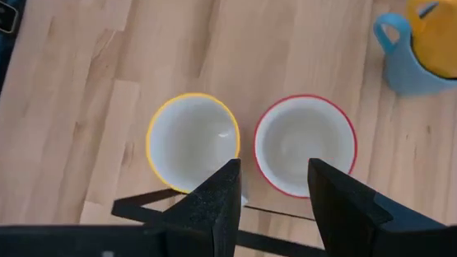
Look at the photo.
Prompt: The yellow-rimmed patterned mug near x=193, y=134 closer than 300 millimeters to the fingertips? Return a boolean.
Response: True

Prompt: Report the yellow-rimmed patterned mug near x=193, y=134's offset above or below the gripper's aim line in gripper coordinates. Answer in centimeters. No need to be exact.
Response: Down 6 centimeters.

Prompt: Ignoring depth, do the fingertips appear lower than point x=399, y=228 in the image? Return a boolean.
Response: False.

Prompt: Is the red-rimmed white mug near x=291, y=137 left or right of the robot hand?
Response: Right.

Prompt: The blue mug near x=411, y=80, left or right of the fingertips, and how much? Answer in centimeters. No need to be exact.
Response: Right 17 centimeters.

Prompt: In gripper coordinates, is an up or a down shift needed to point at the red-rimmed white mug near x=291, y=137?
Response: Down.

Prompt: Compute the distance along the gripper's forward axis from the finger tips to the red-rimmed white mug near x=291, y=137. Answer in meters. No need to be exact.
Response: 0.21 meters.

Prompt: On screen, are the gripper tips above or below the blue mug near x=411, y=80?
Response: Below.

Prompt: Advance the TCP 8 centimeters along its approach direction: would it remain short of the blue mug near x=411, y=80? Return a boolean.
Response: True

